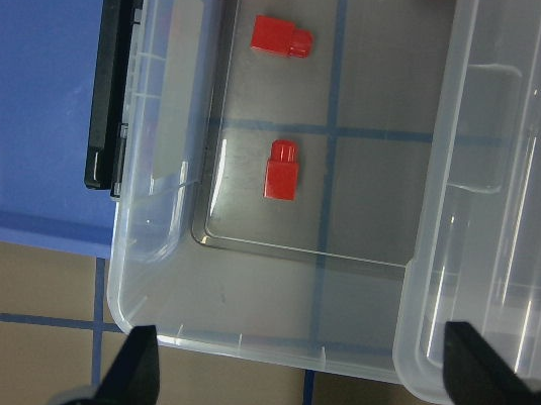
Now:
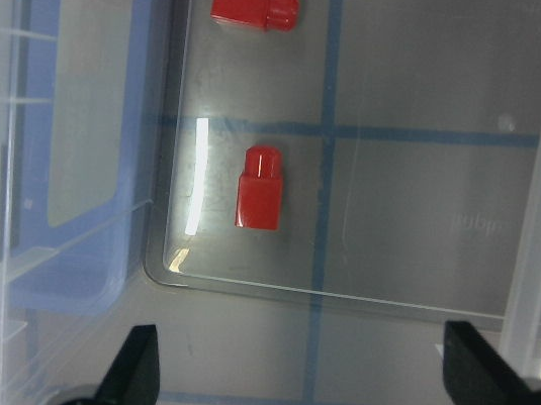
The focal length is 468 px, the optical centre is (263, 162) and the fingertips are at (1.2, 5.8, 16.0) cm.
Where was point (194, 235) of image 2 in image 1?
[230, 207]
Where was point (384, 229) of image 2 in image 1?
[373, 205]
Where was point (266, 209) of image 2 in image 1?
[286, 185]
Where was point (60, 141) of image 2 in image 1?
[158, 125]
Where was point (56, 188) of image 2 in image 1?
[154, 155]
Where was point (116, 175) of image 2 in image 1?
[182, 155]
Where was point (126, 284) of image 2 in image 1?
[179, 242]
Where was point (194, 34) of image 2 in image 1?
[235, 59]
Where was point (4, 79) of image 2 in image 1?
[137, 82]
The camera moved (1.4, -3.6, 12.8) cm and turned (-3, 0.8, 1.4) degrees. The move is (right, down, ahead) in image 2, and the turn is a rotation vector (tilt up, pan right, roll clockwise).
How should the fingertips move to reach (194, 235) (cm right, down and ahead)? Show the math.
In image 1: (230, 207)
Lens distortion: small
Without the rotation = (230, 207) rotated by (3, -0.8, -1.4) degrees = (224, 183)
Parallax in y = 183 - 235 = -52 px
Pixels from centre = 183 - 162 = 21 px
Depth = (focal length * move down - pixels from centre * move ahead) / parallax = (468 * (-3.6) - 21 * 12.8) / (-52) = (-1684.8 - 268.8) / (-52) = -1953.6 / (-52) = 37.6 cm
Right of the camera = (x - centre x) * depth / focal length = (194 - 263) * 37.6 / 468 = -5.5 cm
Down from the camera = (y - centre y) * depth / focal length = (235 - 162) * 37.6 / 468 = 5.9 cm
From the fingertips = (right, down, depth) - fingertips = (-5.5, 5.9, 37.6) - (1.2, 5.8, 16.0) = (-6.7, 0.1, 21.6) cm
Is that point where the fingertips would close? no
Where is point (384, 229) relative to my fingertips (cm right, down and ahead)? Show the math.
In image 1: (373, 205)
Lens distortion: small
Without the rotation = (373, 205) rotated by (3, -0.8, -1.4) degrees = (366, 178)
Parallax in y = 178 - 229 = -51 px
Pixels from centre = 178 - 162 = 16 px
Depth = (focal length * move down - pixels from centre * move ahead) / parallax = (468 * (-3.6) - 16 * 12.8) / (-51) = (-1684.8 - 204.8) / (-51) = -1889.6 / (-51) = 37.1 cm
Right of the camera = (x - centre x) * depth / focal length = (384 - 263) * 37.1 / 468 = 9.6 cm
Down from the camera = (y - centre y) * depth / focal length = (229 - 162) * 37.1 / 468 = 5.3 cm
From the fingertips = (right, down, depth) - fingertips = (9.6, 5.3, 37.1) - (1.2, 5.8, 16.0) = (8.4, -0.5, 21.1) cm
Is that point where the fingertips would close? no
